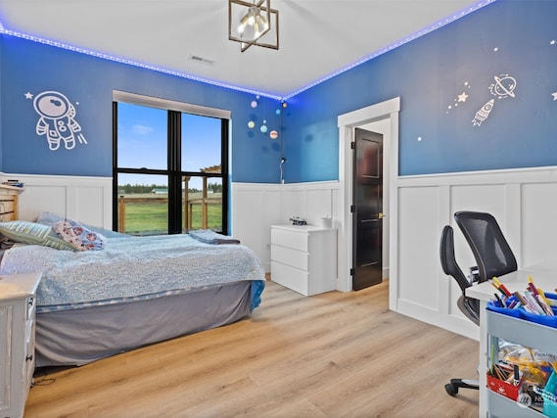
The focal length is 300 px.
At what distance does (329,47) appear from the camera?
3.24 m

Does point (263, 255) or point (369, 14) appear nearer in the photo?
point (369, 14)

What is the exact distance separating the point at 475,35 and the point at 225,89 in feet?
9.87

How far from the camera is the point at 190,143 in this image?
13.9 feet

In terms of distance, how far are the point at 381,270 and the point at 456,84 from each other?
2.53m

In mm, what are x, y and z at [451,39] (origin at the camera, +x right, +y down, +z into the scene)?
(1559, -1524, 2734)

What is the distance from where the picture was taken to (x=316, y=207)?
4.24 m

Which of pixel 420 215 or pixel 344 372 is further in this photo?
pixel 420 215

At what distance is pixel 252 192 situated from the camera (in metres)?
4.57

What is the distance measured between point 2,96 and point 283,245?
3416 mm

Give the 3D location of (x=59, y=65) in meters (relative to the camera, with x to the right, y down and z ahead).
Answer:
(-2.37, -1.55, 3.25)

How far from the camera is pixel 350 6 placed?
254 centimetres

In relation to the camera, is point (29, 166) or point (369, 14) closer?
point (369, 14)

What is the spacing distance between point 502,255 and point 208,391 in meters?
2.00

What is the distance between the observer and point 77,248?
2424 mm

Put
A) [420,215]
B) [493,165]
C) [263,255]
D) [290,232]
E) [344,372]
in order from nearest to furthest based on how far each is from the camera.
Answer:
[344,372] → [493,165] → [420,215] → [290,232] → [263,255]

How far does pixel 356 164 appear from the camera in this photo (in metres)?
3.87

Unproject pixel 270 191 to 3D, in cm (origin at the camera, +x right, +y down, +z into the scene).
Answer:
(-12, -28, 475)

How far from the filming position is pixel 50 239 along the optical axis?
7.58 feet

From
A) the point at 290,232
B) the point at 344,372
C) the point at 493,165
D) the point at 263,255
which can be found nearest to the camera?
the point at 344,372

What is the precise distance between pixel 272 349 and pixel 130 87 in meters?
3.36

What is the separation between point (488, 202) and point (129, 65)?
13.3ft

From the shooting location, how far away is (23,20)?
2.77m
